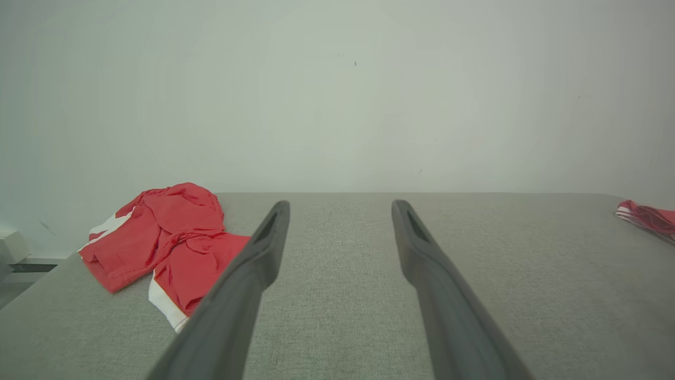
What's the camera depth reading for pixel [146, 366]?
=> 20.1 cm.
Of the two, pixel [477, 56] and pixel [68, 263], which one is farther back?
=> Pixel [477, 56].
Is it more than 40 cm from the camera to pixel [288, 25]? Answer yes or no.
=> Yes.
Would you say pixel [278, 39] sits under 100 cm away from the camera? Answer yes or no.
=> Yes.
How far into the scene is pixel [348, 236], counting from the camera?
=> 34.8 cm.
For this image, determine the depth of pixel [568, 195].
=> 51.4 cm.
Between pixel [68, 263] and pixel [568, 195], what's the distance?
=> 86.4 cm.
